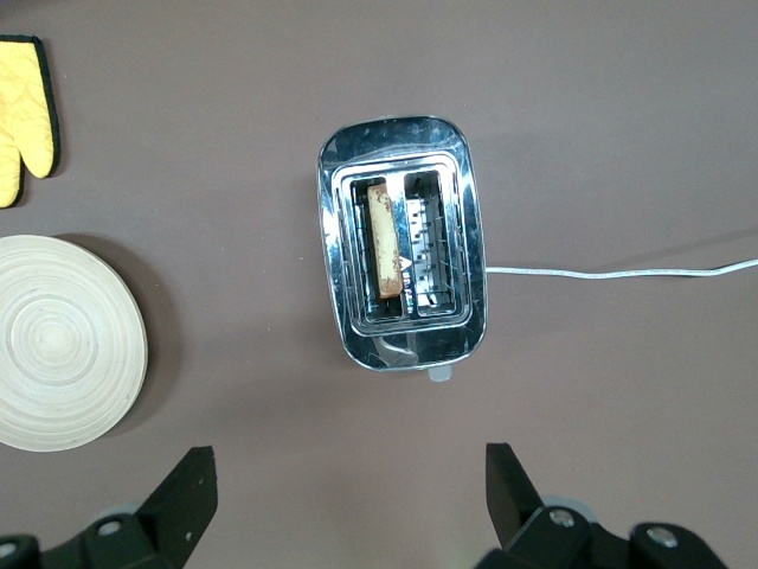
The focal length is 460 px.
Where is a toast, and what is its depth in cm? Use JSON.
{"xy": [384, 236], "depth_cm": 45.1}
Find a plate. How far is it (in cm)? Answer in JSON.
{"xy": [58, 344], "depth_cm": 64.3}
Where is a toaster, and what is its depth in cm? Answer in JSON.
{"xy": [461, 249], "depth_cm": 45.4}
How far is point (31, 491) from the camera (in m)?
0.69
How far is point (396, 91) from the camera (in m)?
0.61
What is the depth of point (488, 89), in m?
0.60
